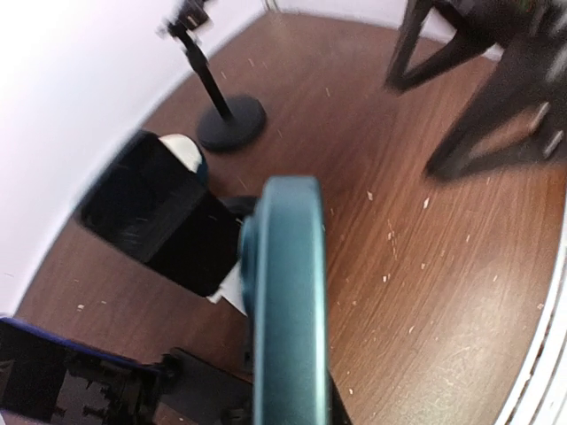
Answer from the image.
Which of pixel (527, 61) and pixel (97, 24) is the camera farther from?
pixel (97, 24)
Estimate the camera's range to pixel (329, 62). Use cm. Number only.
47.0
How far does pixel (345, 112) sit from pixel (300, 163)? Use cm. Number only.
10.8
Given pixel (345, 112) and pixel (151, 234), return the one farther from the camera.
pixel (345, 112)
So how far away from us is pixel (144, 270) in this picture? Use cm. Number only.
36.9
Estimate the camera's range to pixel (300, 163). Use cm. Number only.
38.7
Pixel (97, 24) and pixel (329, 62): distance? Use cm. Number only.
42.4
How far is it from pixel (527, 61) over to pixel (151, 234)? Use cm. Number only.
21.7
